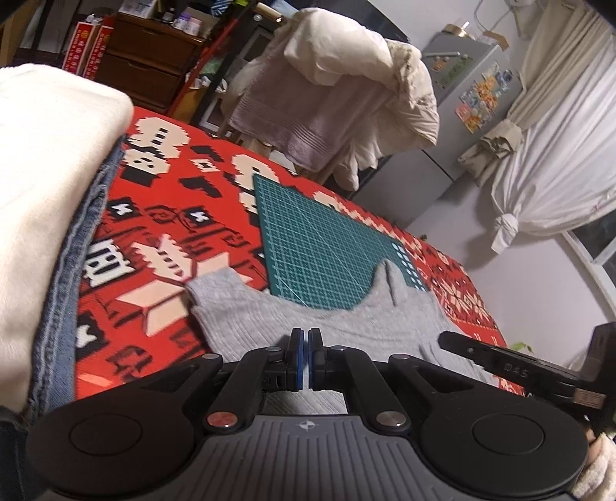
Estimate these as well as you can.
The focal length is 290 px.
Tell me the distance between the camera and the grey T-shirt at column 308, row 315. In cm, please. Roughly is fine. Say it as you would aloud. twenty-one centimetres
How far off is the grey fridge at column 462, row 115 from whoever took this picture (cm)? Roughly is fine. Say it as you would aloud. one hundred twenty-three centimetres
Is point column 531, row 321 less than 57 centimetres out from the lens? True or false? false
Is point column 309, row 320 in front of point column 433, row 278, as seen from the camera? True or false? true
